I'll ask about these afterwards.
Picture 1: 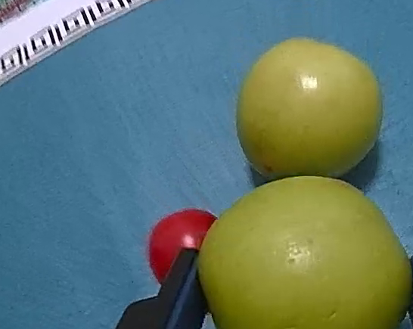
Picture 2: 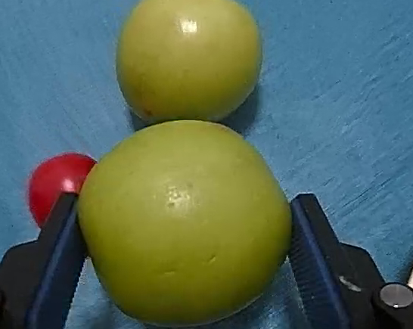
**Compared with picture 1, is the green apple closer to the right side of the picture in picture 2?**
no

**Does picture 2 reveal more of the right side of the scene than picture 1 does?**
yes

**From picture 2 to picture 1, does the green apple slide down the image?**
yes

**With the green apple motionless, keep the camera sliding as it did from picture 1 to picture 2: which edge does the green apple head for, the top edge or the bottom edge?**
the top edge

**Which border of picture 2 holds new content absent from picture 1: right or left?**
right

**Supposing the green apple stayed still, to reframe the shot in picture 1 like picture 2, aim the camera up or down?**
down

